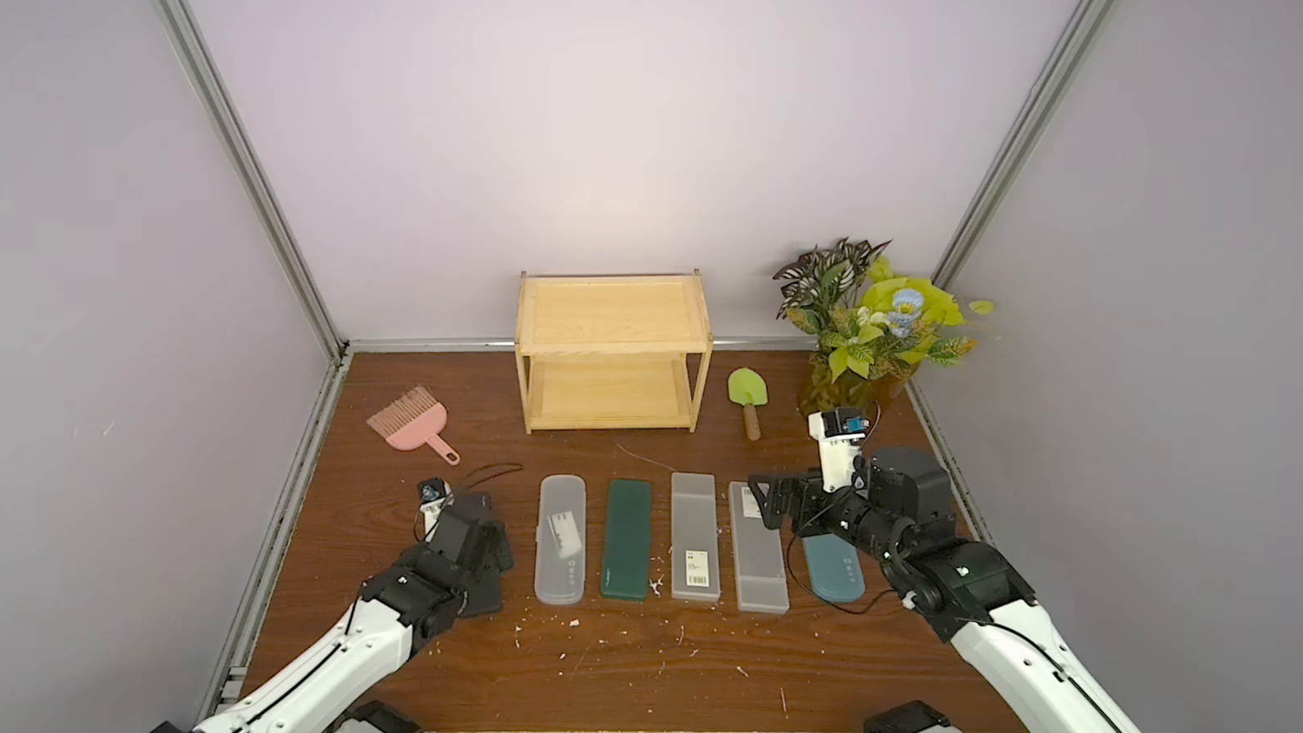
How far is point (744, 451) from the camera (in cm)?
107.1
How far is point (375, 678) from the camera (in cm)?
54.7
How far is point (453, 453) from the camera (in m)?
1.063
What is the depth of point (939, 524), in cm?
55.1
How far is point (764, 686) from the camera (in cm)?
81.9
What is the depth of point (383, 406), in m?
1.124
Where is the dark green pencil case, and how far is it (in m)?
(626, 567), 0.904 m
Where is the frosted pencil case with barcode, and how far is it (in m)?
(693, 495), 0.988 m
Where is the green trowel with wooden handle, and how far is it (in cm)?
(747, 388), 115.7 cm
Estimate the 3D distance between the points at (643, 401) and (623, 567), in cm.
33.0
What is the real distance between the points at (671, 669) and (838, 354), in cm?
53.7
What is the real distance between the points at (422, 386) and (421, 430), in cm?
10.6
